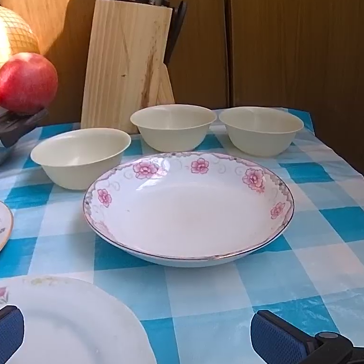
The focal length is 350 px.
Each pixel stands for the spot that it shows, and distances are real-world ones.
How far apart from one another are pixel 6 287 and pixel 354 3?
0.70m

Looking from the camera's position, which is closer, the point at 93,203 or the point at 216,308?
the point at 216,308

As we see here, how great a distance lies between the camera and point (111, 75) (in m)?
0.49

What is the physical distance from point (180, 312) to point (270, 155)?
0.28 m

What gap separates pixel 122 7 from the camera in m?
0.45

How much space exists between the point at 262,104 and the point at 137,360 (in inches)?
21.23

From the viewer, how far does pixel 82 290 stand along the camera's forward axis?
0.725 ft

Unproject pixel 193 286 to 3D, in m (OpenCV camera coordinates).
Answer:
(0.009, 0.075, 0.248)

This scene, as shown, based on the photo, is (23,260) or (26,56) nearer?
(23,260)

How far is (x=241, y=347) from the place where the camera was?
0.20 metres

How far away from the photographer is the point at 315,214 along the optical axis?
335mm

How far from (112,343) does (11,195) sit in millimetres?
262

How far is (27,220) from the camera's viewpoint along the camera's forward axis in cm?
32.9

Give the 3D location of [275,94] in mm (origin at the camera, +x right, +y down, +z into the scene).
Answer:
(172, -163, 620)

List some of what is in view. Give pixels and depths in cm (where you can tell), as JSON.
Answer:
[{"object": "deep pink-flowered dish", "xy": [187, 207], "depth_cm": 33.3}, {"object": "others", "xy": [173, 126]}]

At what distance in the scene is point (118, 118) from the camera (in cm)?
52.3

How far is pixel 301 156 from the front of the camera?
0.46 meters

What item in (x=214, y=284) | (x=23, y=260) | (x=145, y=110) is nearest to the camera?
(x=214, y=284)
